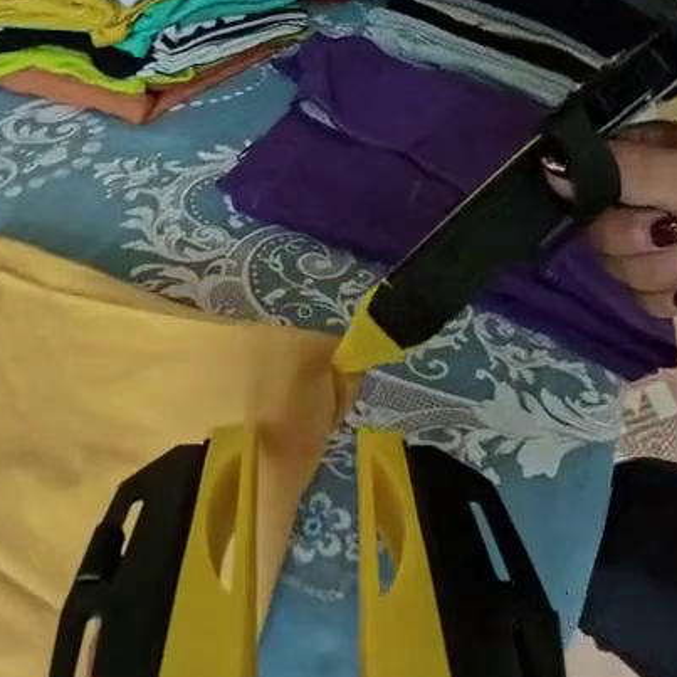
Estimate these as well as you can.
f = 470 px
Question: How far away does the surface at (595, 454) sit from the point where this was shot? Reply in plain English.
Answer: Somewhere near 46.9 cm.

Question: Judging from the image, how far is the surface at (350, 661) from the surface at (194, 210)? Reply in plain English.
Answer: Approximately 56.9 cm.

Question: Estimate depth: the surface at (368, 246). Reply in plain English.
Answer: Roughly 60.2 cm.

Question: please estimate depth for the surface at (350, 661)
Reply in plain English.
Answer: Roughly 32.3 cm.

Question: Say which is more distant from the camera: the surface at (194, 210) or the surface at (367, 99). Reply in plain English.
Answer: That would be the surface at (367, 99).

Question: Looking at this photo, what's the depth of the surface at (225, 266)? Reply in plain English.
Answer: Somewhere near 57.2 cm.

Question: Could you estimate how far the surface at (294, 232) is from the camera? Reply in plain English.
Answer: Maybe 62.0 cm.

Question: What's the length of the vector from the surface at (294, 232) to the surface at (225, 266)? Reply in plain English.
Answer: Best guess: 10.5 cm.

